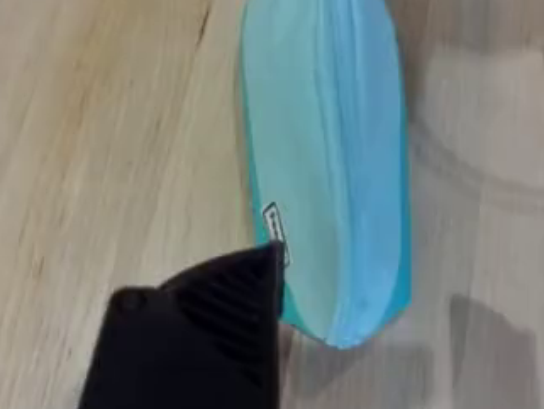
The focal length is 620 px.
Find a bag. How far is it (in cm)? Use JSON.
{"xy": [321, 77], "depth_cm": 28.1}
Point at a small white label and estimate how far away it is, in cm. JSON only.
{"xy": [273, 219], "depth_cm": 30.9}
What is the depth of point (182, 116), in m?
0.373
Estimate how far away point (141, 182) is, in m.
0.357
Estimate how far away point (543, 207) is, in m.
0.359
